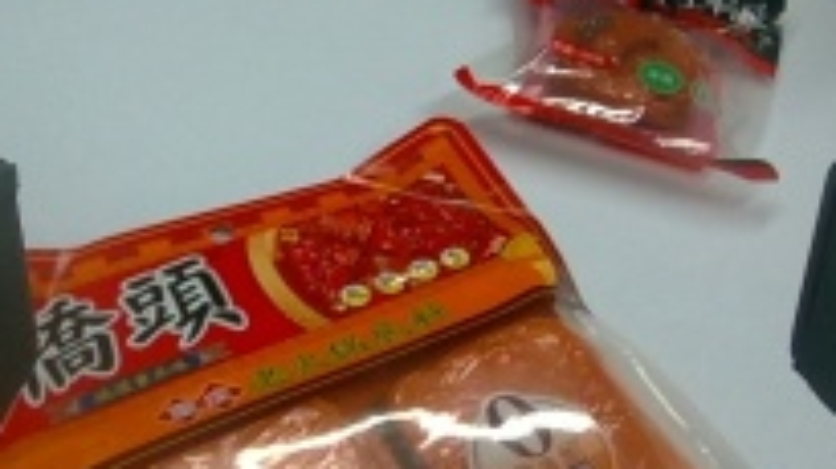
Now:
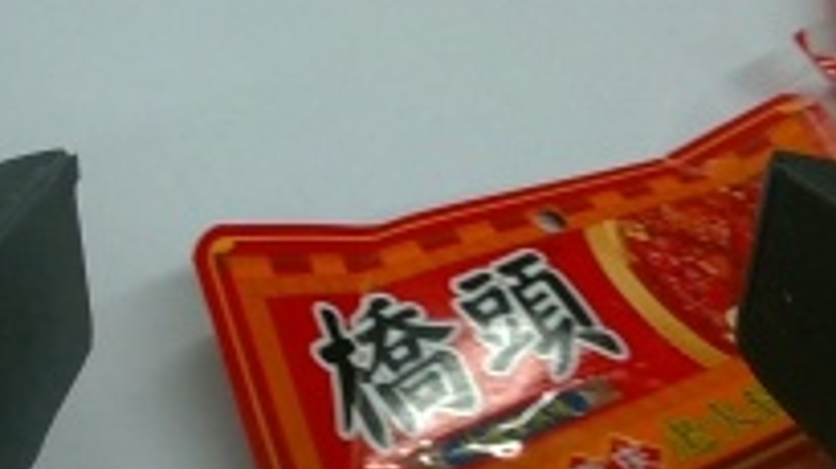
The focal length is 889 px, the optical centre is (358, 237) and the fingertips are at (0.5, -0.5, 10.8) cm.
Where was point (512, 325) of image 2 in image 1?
[161, 311]
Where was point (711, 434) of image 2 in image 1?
[287, 374]
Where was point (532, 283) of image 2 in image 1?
[187, 280]
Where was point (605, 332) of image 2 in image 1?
[234, 310]
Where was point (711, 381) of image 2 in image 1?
[307, 339]
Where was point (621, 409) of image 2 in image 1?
[226, 363]
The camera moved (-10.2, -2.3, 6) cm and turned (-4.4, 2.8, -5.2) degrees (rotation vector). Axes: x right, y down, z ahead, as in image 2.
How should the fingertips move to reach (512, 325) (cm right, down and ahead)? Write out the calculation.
In image 1: (161, 311)
Lens distortion: small
Without the rotation = (161, 311) rotated by (4.4, -2.8, 5.2) degrees = (113, 223)
Shift in x = 113 - 512 = -399 px
Pixels from centre = 113 - 358 = -245 px
Depth = (focal length * move right - pixels from centre * move ahead) / shift = (889 * (-10.2) - (-245) * 6) / (-399) = (-9067.8 - (-1470)) / (-399) = -7597.8 / (-399) = 19.0 cm
Right of the camera = (x - centre x) * depth / focal length = (512 - 358) * 19.0 / 889 = 3.3 cm
Down from the camera = (y - centre y) * depth / focal length = (325 - 237) * 19.0 / 889 = 1.9 cm
From the fingertips = (right, down, depth) - fingertips = (3.3, 1.9, 19.0) - (0.5, -0.5, 10.8) = (2.8, 2.4, 8.2) cm
Between the fingers? no
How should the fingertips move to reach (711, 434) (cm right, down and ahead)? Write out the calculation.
In image 1: (287, 374)
Lens distortion: small
Without the rotation = (287, 374) rotated by (4.4, -2.8, 5.2) degrees = (235, 297)
Shift in x = 235 - 711 = -476 px
Pixels from centre = 235 - 358 = -123 px
Depth = (focal length * move right - pixels from centre * move ahead) / shift = (889 * (-10.2) - (-123) * 6) / (-476) = (-9067.8 - (-738)) / (-476) = -8329.8 / (-476) = 17.5 cm
Right of the camera = (x - centre x) * depth / focal length = (711 - 358) * 17.5 / 889 = 6.9 cm
Down from the camera = (y - centre y) * depth / focal length = (434 - 237) * 17.5 / 889 = 3.9 cm
From the fingertips = (right, down, depth) - fingertips = (6.9, 3.9, 17.5) - (0.5, -0.5, 10.8) = (6.4, 4.4, 6.7) cm
Between the fingers? no
